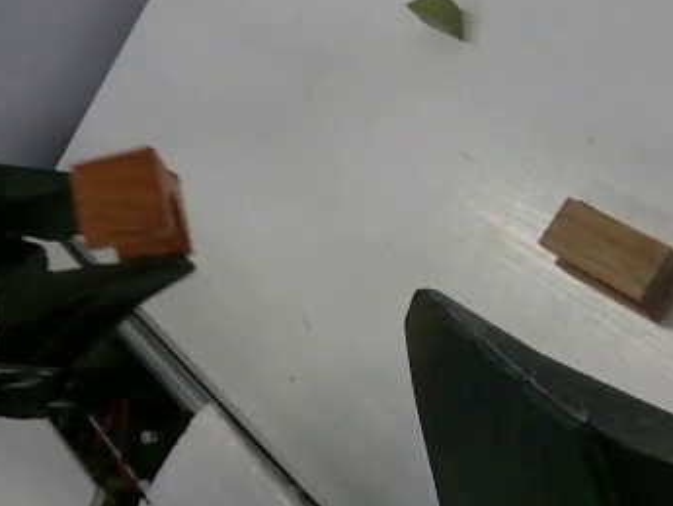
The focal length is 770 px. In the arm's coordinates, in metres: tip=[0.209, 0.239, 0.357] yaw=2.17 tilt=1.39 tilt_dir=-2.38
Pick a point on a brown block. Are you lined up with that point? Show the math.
Brown block: pixel (627, 264)
Going straight down, the gripper lands at: (671, 469)
Offset right in the picture ≈ 0.012 m (as if seen from straight overhead; perspective puts the point's pixel left of the landing spot)
Offset up in the picture ≈ 0.092 m
Picture right, in the arm's axes = (cos(yaw), sin(yaw)) = (cos(2.17), sin(2.17)) = (-0.564, 0.826)
Picture up, in the arm's axes = (-sin(yaw), cos(yaw)) = (-0.826, -0.564)
Move = offset right × picture right + offset up × picture up = 0.012 × (-0.564, 0.826) + 0.092 × (-0.826, -0.564) = (-0.083, -0.042) m
Goal = tip + move = (0.209, 0.239) + (-0.083, -0.042) = (0.126, 0.197) m
Distance to move = √((-0.083)² + (-0.042)²) = 0.093 m
Lined up (within 0.02 m)? 0.093 ≥ 0.02, so no
